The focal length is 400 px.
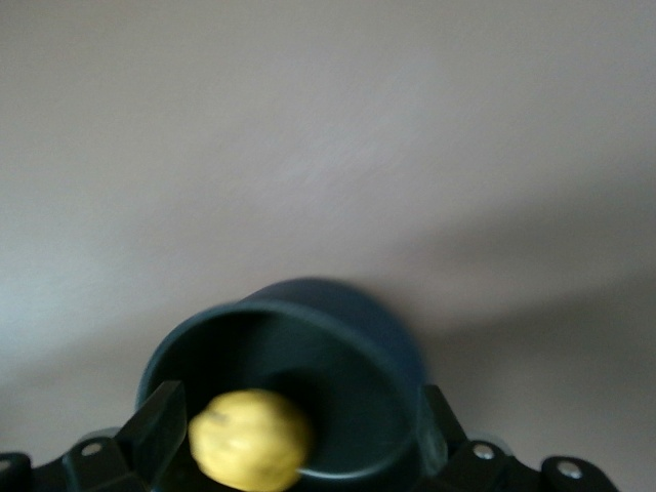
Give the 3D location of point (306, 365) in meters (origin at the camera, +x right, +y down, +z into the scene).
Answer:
(-0.015, 0.074, 0.249)

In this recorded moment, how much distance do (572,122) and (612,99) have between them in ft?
0.072

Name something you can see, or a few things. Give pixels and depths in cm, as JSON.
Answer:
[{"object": "pot", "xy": [390, 359], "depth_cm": 20.9}, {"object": "potato", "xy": [248, 440], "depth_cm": 21.5}]

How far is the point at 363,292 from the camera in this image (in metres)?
0.262

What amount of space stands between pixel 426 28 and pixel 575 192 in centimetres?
12.9

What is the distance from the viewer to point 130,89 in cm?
28.2

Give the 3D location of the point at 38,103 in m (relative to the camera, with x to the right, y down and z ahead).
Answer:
(-0.227, -0.112, 0.305)

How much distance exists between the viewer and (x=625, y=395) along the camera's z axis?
23.4cm

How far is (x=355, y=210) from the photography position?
10.12 inches

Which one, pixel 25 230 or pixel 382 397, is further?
pixel 25 230

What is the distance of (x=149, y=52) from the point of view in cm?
27.5

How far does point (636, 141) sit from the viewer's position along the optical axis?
0.216m

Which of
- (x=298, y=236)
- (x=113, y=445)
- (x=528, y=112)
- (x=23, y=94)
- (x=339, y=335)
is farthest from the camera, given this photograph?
(x=23, y=94)

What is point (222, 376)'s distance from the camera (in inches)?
10.04

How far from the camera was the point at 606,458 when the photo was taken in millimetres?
242

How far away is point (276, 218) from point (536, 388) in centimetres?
19.8

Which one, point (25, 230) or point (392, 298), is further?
point (25, 230)

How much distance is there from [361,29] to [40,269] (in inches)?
12.28
